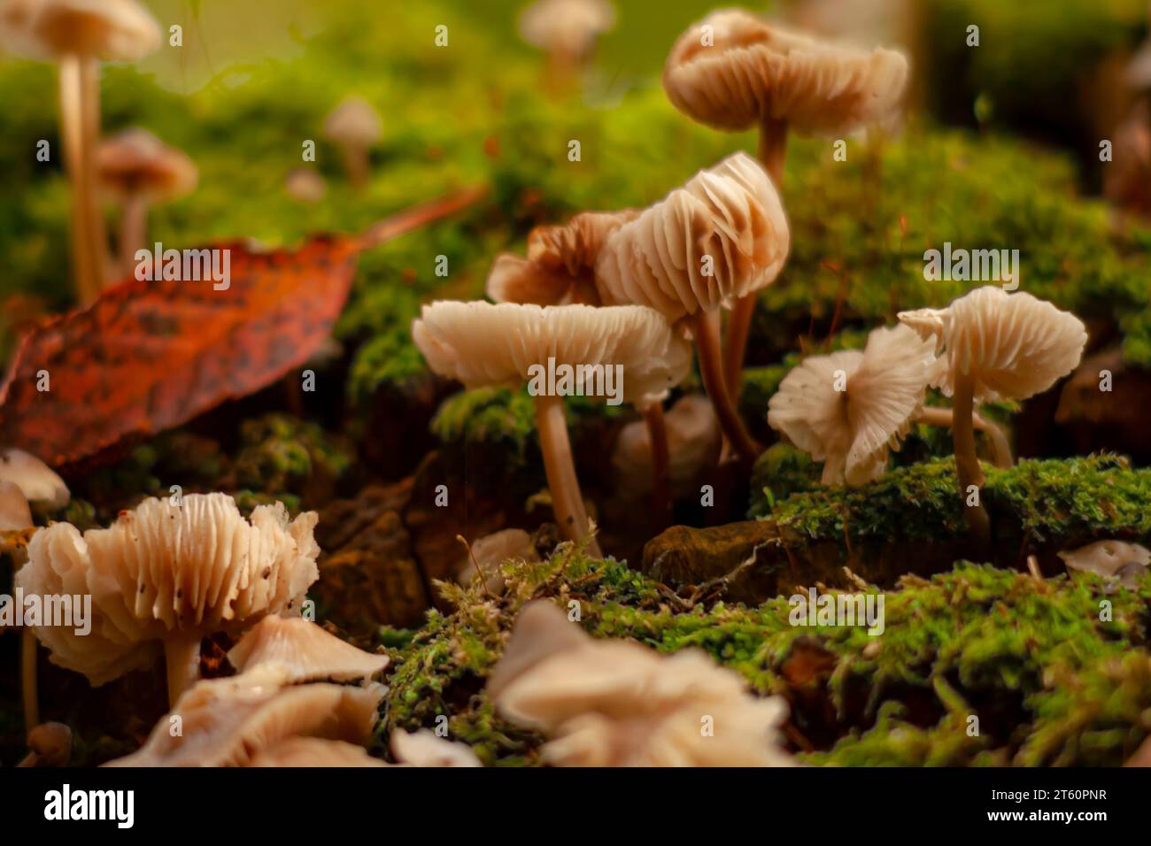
The true width of the mushroom at pixel <777, 99> is 2.4 cm.
From the viewpoint of this photo, the mushroom stem at pixel <746, 304> is 15.1 cm away.
The blurred mushroom in background at pixel <141, 183> has a width of 1.6 cm.
